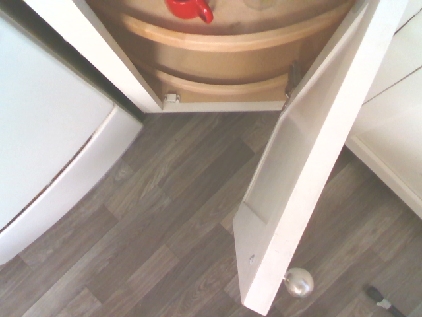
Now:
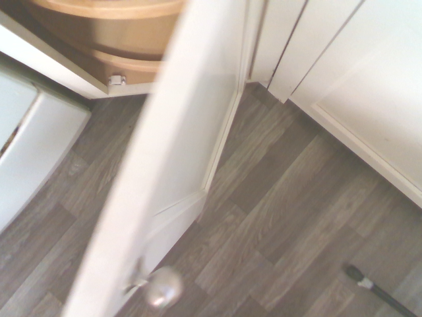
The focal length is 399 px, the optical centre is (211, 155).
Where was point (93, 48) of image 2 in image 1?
[156, 68]
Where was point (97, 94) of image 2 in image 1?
[154, 109]
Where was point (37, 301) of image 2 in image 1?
[74, 296]
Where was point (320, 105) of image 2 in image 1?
[359, 137]
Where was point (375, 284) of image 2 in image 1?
[393, 306]
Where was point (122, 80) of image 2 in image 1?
[176, 99]
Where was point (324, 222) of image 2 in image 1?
[349, 245]
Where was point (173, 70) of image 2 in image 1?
[335, 123]
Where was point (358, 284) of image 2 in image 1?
[377, 304]
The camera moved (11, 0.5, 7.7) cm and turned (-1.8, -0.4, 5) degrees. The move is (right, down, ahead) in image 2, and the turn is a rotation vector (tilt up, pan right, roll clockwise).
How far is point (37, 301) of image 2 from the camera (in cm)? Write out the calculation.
In image 1: (74, 296)
Lens distortion: small
With the camera's turn undone = (74, 296) rotated by (1.8, 0.4, -5) degrees = (91, 293)
Shift in x = 91 − 37 = 54 px
Pixels from centre = 91 − 211 = -120 px
Depth = (focal length × move right − pixels from centre × move ahead) ÷ shift = (399 × 11 − (-120) × 7.7) ÷ 54 = (4389 − (-924)) ÷ 54 = 5313 ÷ 54 = 98.4 cm
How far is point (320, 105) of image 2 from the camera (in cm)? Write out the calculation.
In image 1: (359, 137)
Lens distortion: small
With the camera's turn undone = (359, 137) rotated by (1.8, 0.4, -5) degrees = (360, 111)
Shift in x = 360 − 320 = 40 px
Pixels from centre = 360 − 211 = 149 px
Depth = (focal length × move right − pixels from centre × move ahead) ÷ shift = (399 × 11 − 149 × 7.7) ÷ 40 = (4389 − 1147.3) ÷ 40 = 3241.7 ÷ 40 = 81.0 cm
